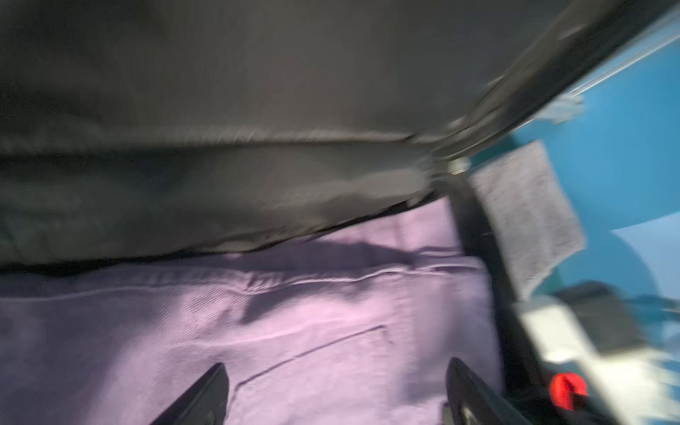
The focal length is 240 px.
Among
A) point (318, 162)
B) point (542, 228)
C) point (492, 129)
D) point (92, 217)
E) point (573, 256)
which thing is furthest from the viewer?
point (573, 256)

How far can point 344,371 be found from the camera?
0.178 meters

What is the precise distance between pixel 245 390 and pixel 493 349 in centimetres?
19.5

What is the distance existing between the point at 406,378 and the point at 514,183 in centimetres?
36.6

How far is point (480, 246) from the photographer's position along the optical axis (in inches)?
7.96

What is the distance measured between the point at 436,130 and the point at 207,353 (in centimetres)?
19.8

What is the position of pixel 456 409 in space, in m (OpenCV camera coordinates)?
(0.041, 0.060, 0.081)

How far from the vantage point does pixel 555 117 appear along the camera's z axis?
432 mm

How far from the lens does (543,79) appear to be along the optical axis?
14.8 cm

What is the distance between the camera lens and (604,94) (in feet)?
1.316

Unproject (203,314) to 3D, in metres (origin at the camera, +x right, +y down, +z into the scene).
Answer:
(-0.081, 0.052, 0.144)

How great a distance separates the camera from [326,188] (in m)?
0.139

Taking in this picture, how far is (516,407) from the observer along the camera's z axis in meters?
0.185

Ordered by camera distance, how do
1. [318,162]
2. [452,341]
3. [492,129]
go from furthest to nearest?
[452,341], [492,129], [318,162]

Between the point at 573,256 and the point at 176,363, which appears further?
the point at 573,256

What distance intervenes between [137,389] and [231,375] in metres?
0.047

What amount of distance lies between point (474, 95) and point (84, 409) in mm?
248

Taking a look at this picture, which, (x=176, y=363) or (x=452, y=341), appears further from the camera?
(x=452, y=341)

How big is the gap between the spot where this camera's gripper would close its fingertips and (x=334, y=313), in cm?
8.1

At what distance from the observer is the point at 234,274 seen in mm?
162

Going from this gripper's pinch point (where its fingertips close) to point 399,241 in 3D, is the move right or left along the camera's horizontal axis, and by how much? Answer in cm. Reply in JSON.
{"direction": "right", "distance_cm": 5.5}

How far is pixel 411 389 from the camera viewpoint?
190mm

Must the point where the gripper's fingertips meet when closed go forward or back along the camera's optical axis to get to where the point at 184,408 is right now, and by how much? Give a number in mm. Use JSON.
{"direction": "back", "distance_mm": 26}

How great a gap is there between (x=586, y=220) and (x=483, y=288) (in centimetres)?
42.0

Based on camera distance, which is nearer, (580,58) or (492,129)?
(580,58)

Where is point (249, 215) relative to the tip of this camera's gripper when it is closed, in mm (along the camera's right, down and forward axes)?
(-44, -54, 27)

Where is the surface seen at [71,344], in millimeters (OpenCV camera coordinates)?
(-118, 50, 105)
